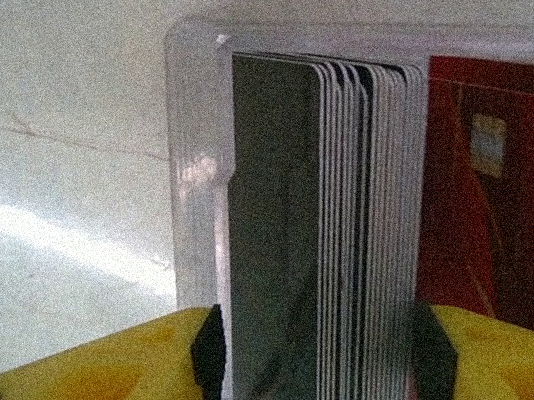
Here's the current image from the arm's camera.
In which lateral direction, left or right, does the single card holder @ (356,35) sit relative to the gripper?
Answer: right
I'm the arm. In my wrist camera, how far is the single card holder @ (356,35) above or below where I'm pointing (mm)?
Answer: 37 millimeters up
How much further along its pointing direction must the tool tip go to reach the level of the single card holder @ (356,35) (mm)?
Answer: approx. 64 millimeters
